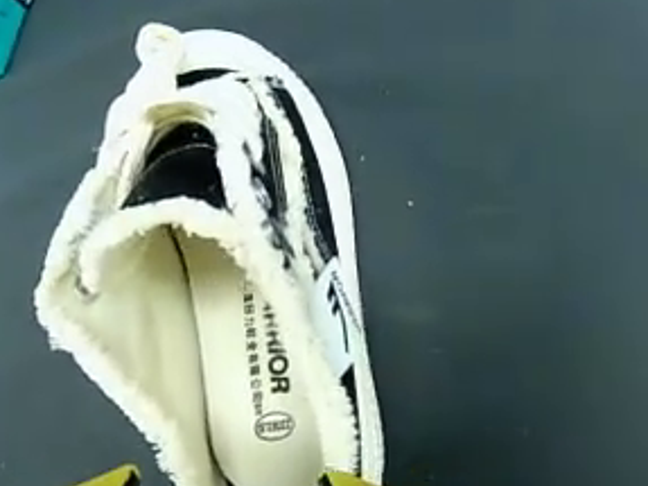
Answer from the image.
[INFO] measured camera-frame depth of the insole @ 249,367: 0.197m
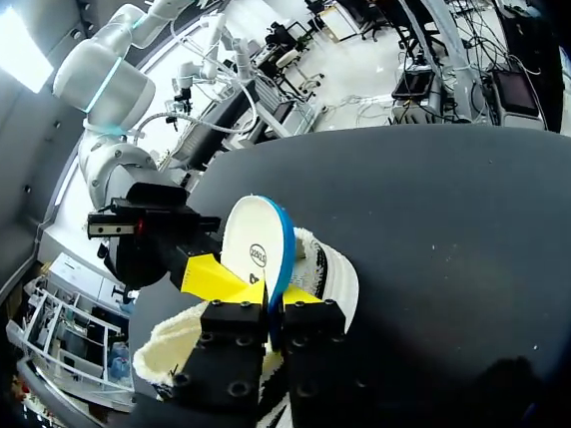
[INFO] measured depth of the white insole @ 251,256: 0.112m
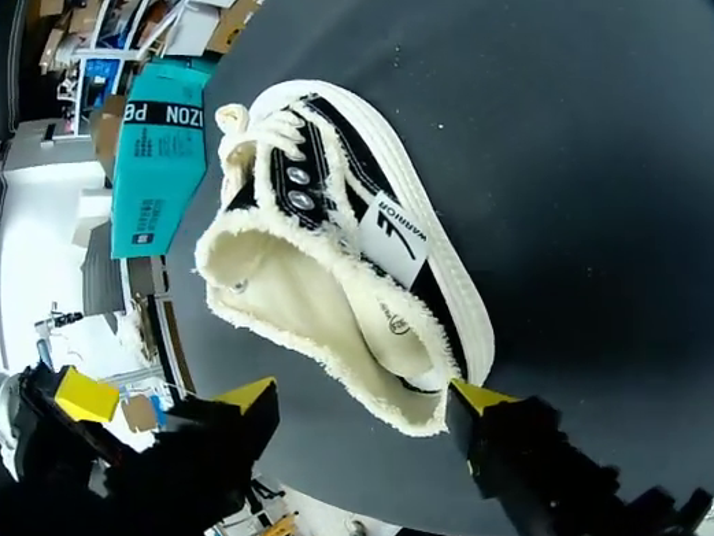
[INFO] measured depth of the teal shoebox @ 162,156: 0.327m
